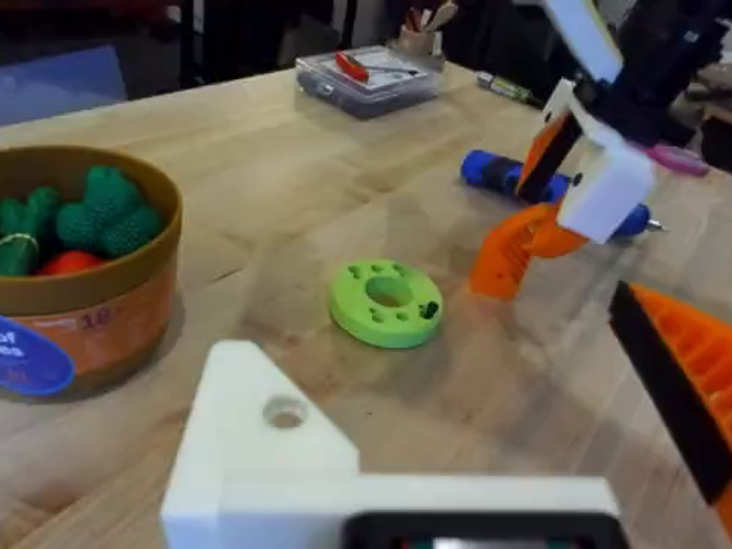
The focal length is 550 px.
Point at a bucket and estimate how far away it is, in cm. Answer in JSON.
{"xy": [60, 333], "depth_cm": 28.4}
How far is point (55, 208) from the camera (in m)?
0.341
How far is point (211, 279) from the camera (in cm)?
43.4
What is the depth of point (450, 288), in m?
0.481
